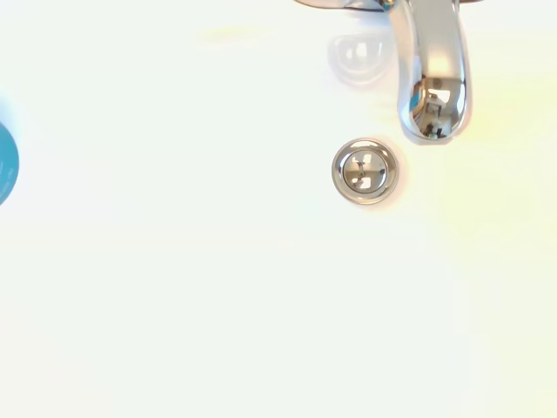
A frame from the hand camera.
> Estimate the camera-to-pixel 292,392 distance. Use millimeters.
approx. 440 mm
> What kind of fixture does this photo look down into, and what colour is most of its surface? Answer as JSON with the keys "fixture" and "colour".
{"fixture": "sink", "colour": "white"}
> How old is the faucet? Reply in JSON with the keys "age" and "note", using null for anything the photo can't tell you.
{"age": null, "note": "The photo can't show how old the faucet is."}
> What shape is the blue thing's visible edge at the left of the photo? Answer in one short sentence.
Its visible edge is curved.
